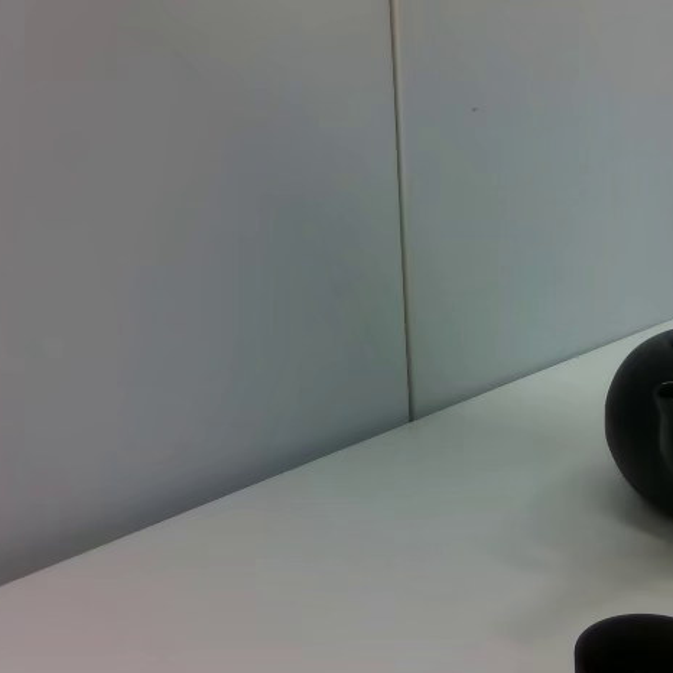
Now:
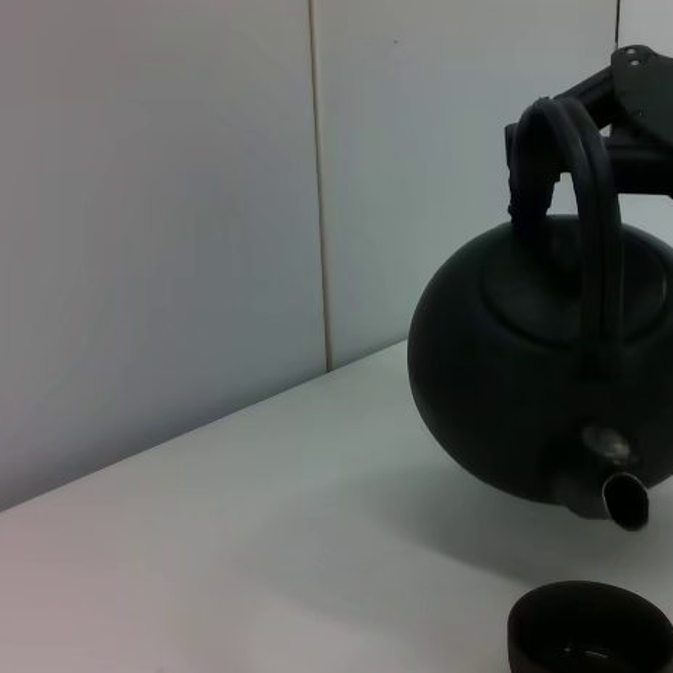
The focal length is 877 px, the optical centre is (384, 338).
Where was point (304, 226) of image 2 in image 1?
[388, 281]
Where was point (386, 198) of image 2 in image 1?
[467, 255]
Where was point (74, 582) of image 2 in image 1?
[171, 607]
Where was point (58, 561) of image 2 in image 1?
[157, 588]
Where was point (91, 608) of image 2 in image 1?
[186, 630]
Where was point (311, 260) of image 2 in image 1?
[394, 314]
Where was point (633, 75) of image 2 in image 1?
moved
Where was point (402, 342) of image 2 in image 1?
[483, 394]
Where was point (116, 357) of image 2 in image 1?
[213, 402]
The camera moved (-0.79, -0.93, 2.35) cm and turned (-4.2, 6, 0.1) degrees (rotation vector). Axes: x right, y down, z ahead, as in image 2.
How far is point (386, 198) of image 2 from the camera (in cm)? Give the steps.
Same point in image 1: (467, 255)
Lens distortion: small
Corrected for the turn = (467, 255) rotated by (4.2, -6, -0.1) degrees = (375, 190)
Disparity in x = 375 - 386 = -11 px
Pixels from centre = 375 - 384 = -9 px
Depth = (focal length × move right - pixels from centre × move ahead) / disparity = (877 × (-0.79) - (-9) × 2.35) / (-11) = (-692.83 - (-21.15)) / (-11) = -671.68 / (-11) = 61.1 cm
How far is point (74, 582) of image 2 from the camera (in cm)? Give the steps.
Same point in image 1: (171, 607)
Lens distortion: small
Corrected for the turn = (171, 607) rotated by (4.2, -6, -0.1) degrees = (77, 546)
Disparity in y = 546 - 582 = -36 px
Pixels from centre = 546 - 338 = 208 px
Depth = (focal length × move down - pixels from centre × move ahead) / disparity = (877 × (-0.93) - 208 × 2.35) / (-36) = (-815.61 - 488.8) / (-36) = -1304.41 / (-36) = 36.2 cm
